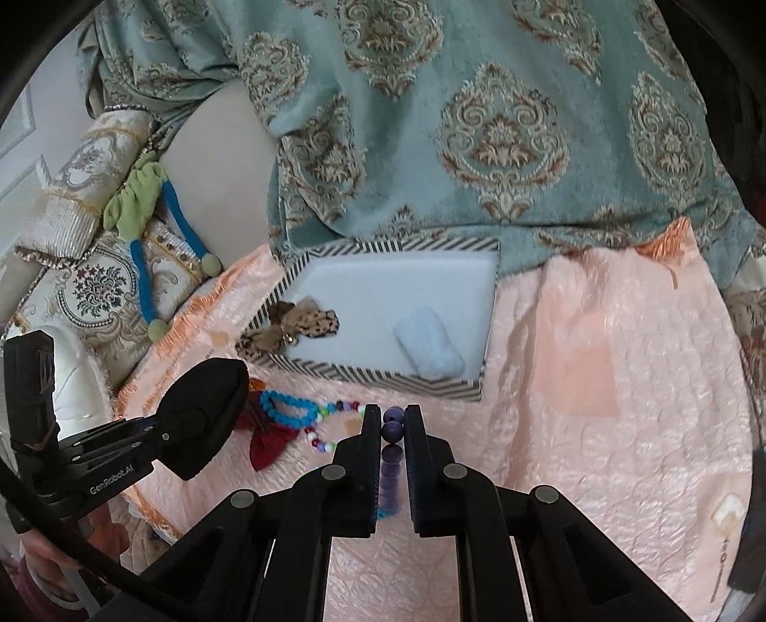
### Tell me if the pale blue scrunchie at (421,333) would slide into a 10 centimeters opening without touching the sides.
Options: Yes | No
Yes

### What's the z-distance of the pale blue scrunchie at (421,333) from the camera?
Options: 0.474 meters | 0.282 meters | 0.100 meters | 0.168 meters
0.282 meters

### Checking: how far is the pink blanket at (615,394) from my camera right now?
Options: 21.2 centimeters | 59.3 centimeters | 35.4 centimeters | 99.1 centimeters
21.2 centimeters

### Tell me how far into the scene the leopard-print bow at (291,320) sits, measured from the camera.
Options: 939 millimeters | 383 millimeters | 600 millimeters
383 millimeters

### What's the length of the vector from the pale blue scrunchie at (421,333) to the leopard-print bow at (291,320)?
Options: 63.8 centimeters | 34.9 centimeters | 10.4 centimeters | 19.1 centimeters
19.1 centimeters

